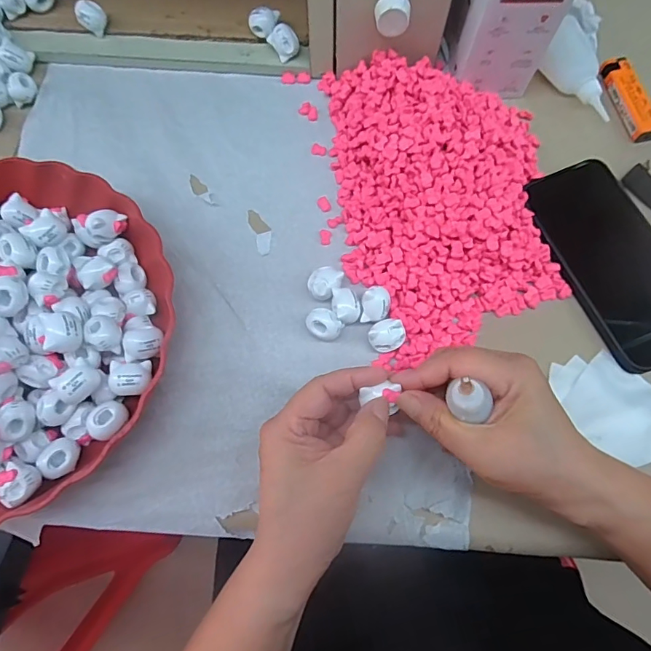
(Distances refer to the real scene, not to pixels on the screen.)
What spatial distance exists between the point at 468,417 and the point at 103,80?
42.0cm

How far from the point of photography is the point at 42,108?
398 millimetres

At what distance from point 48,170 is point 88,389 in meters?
0.168

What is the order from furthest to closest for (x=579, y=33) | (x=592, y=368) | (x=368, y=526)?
(x=579, y=33) → (x=592, y=368) → (x=368, y=526)

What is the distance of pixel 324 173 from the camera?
38.0cm

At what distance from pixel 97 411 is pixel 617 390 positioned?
34.9 centimetres

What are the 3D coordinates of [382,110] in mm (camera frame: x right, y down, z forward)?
(45, -170, 362)

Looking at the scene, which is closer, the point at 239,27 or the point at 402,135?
the point at 402,135

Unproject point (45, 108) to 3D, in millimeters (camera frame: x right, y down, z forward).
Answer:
(-243, -189, 397)

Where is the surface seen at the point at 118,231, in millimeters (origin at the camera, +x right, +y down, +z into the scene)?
(-150, -68, 330)

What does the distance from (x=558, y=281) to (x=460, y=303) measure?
0.078 meters

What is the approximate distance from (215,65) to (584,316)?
37.5 centimetres

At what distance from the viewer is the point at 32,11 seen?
416 mm

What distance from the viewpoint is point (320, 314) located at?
0.321 m

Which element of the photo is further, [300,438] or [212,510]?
[212,510]

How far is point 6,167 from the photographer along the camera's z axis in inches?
13.08

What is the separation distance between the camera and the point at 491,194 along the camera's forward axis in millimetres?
332

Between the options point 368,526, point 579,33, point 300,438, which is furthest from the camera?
point 579,33

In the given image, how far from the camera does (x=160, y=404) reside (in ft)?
1.035

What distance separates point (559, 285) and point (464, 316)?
7.7 cm

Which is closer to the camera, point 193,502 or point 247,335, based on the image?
point 193,502

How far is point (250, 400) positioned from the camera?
1.047 ft

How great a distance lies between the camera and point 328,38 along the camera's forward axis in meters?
0.374
